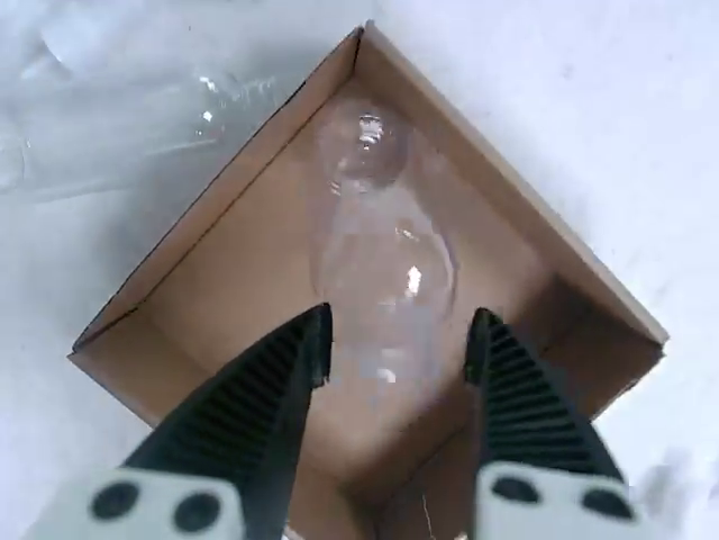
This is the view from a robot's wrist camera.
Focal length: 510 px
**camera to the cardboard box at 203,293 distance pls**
~8.9 in

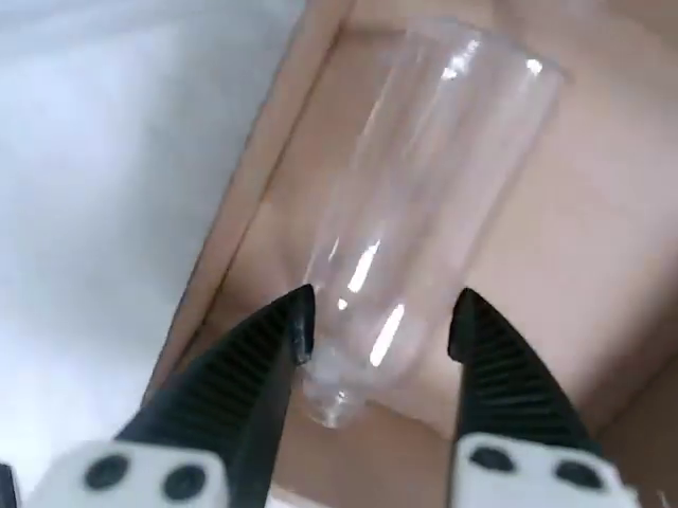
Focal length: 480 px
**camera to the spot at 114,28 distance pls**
~5.6 in

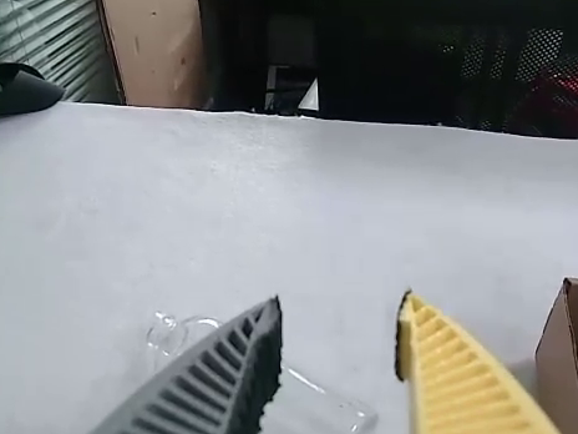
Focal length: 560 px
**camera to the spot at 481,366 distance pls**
~4.1 in

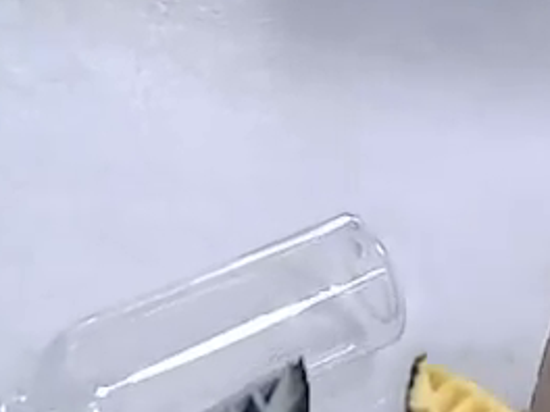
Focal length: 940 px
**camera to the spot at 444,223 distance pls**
~12.6 in

